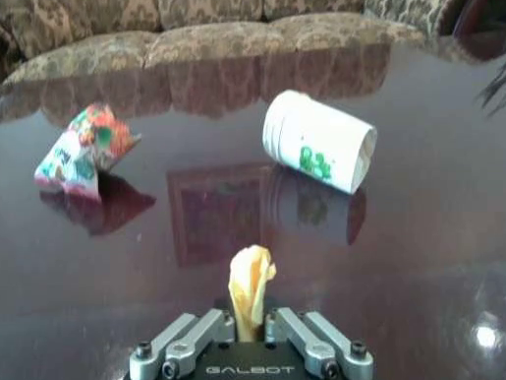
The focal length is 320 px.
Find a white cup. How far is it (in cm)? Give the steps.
Location: (314, 139)
Edges: (267, 116), (369, 164)
Apparent size = √((369 − 267)² + (164 − 116)²) = 113 px
Physical size ≈ 12.2 cm
Distance from the camera = focal length × physical size / apparent size = 320 × 12.2 / 113 = 34.5 cm
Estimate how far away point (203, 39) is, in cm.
124.6
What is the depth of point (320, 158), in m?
0.351
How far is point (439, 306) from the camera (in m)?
0.240
